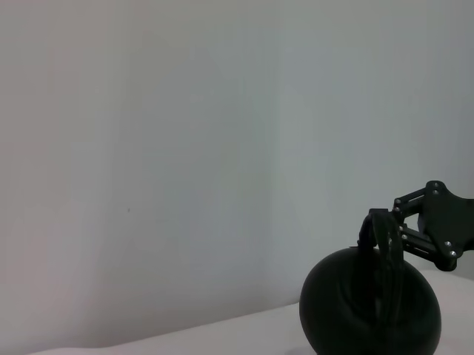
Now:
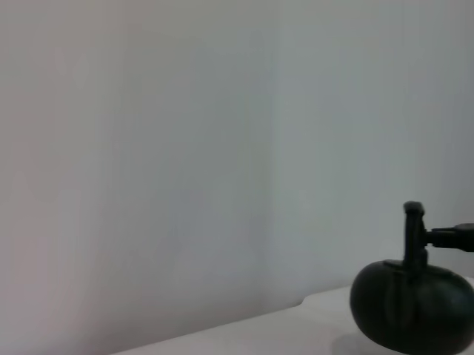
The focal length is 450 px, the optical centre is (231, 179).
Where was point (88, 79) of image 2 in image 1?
[94, 80]
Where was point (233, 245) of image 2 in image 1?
[233, 241]
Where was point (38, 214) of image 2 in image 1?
[46, 208]
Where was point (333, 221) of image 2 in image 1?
[332, 220]
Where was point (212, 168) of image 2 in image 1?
[213, 166]
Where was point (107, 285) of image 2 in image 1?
[111, 278]
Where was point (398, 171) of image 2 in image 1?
[396, 172]
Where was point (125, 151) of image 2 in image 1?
[129, 149]
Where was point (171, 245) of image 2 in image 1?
[172, 240]
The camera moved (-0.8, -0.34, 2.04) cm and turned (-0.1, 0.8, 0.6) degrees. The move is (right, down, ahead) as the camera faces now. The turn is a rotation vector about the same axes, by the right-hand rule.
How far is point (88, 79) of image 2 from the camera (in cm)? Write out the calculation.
Same point in image 1: (94, 80)
Lens distortion: small
Corrected for the turn = (94, 80) rotated by (0.1, -0.8, -0.6) degrees = (86, 80)
Disparity in x = 86 − 88 = -2 px, too small to triangulate
Estimated depth ≈ 48.2 cm
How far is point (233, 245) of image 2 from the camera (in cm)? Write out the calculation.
Same point in image 1: (233, 241)
Lens distortion: small
Corrected for the turn = (233, 241) rotated by (0.1, -0.8, -0.6) degrees = (227, 240)
Disparity in x = 227 − 233 = -6 px, too small to triangulate
Estimated depth ≈ 62.9 cm
